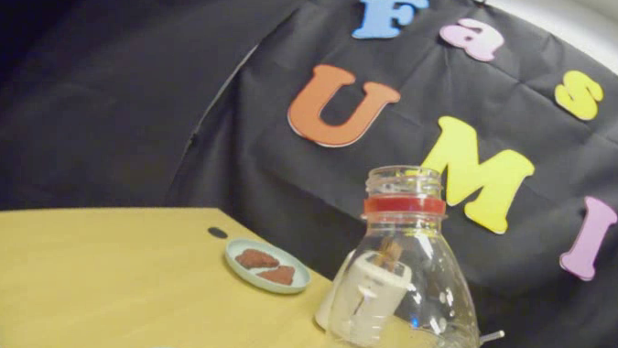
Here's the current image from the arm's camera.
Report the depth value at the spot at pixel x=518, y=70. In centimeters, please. 83.0 cm or so.
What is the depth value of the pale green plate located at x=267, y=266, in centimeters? Estimated at 64.6 cm.
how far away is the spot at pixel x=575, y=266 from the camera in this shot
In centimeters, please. I'd say 60.6 cm.
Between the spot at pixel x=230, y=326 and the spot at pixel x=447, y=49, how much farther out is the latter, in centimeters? 52.7 cm more distance.
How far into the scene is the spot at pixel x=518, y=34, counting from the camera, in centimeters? Somewhere near 86.9 cm.
